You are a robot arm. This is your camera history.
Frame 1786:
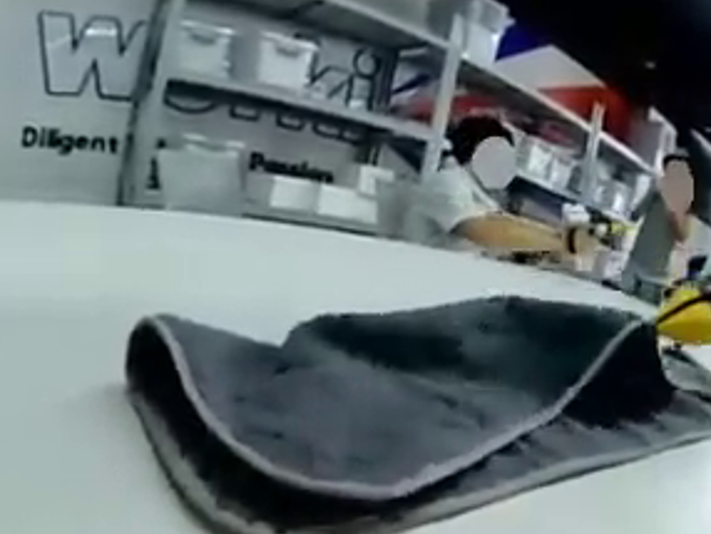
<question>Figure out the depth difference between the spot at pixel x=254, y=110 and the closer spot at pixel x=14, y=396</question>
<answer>Approximately 2.656 m.</answer>
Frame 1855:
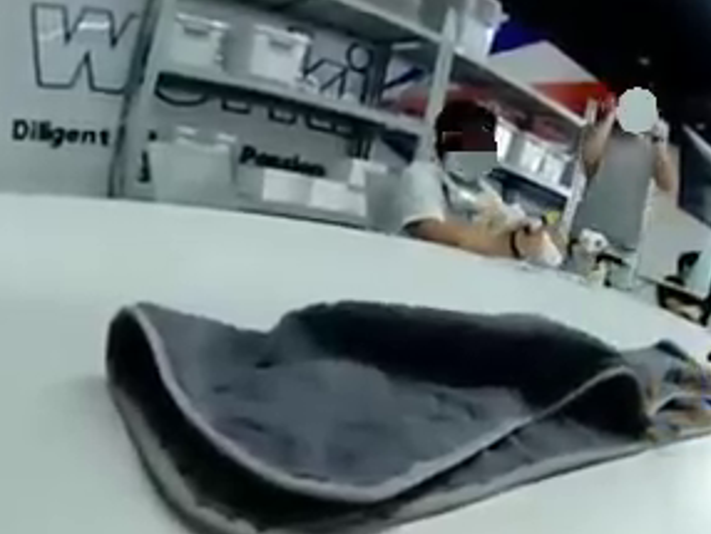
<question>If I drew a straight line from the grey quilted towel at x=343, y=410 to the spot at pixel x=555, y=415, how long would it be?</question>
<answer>Approximately 0.157 m.</answer>
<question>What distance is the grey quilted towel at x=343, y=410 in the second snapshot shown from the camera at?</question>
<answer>Approximately 0.232 m.</answer>
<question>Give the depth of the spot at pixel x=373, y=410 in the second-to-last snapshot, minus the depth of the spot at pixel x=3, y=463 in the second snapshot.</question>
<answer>0.091 m.</answer>
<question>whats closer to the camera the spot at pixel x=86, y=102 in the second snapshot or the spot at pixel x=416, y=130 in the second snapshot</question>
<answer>The spot at pixel x=86, y=102 in the second snapshot.</answer>
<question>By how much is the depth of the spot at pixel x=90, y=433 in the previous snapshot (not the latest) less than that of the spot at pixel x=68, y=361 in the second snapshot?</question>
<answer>0.056 m.</answer>
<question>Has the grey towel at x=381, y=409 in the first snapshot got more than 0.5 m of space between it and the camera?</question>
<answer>No.</answer>
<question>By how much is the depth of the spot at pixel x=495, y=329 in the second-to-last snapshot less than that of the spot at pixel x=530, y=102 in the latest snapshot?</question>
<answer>3.191 m.</answer>
